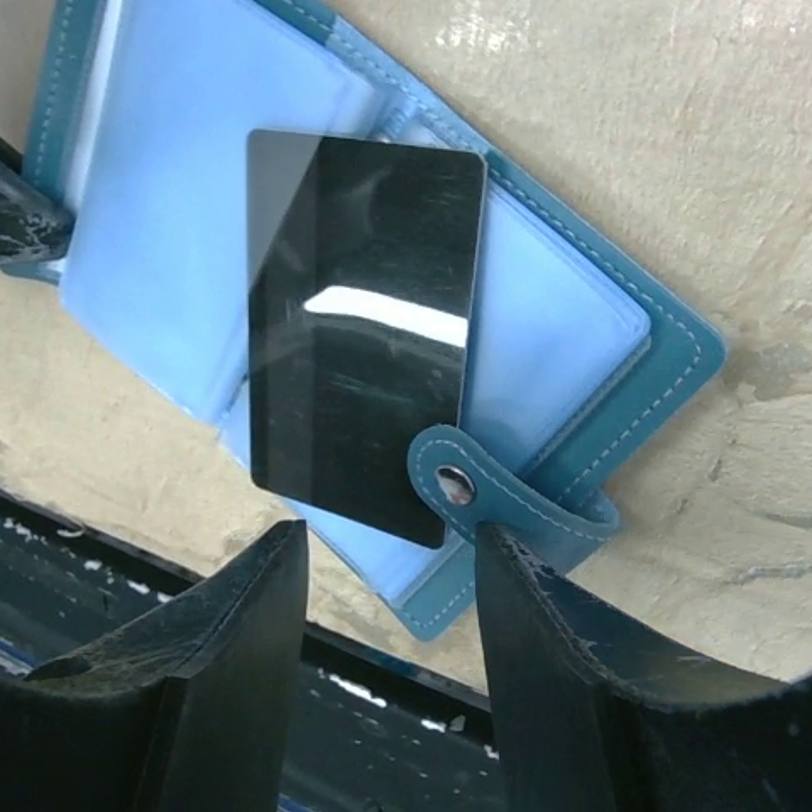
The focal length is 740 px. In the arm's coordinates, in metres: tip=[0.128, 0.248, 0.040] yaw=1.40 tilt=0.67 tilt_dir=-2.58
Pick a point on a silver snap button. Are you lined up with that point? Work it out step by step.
Silver snap button: pixel (455, 486)
Going straight down, the gripper lands at: (425, 512)
Error right in the picture ≈ 0.009 m
Error up in the picture ≈ 0.009 m
Picture right, in the arm's axes = (cos(yaw), sin(yaw)) = (cos(1.40), sin(1.40)) = (0.170, 0.985)
Picture up, in the arm's axes = (-sin(yaw), cos(yaw)) = (-0.985, 0.170)
Move = error right × picture right + error up × picture up = 0.009 × (0.170, 0.985) + 0.009 × (-0.985, 0.170) = (-0.007, 0.010) m
Target = tip + move = (0.128, 0.248) + (-0.007, 0.010) = (0.121, 0.258) m
Length of the move = √((-0.007)² + 0.010²) = 0.012 m
Lined up (within 0.02 m)? 0.012 < 0.02, so yes
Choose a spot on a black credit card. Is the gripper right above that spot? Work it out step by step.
Black credit card: pixel (366, 207)
Going straight down, the gripper lands at: (425, 512)
Error right in the picture ≈ -0.012 m
Error up in the picture ≈ 0.065 m
Picture right, in the arm's axes = (cos(yaw), sin(yaw)) = (cos(1.40), sin(1.40)) = (0.170, 0.985)
Picture up, in the arm's axes = (-sin(yaw), cos(yaw)) = (-0.985, 0.170)
Move = error right × picture right + error up × picture up = -0.012 × (0.170, 0.985) + 0.065 × (-0.985, 0.170) = (-0.066, -0.001) m
Target = tip + move = (0.128, 0.248) + (-0.066, -0.001) = (0.062, 0.247) m
Length of the move = √((-0.066)² + (-0.001)²) = 0.066 m
Lined up (within 0.02 m)? 0.066 ≥ 0.02, so no
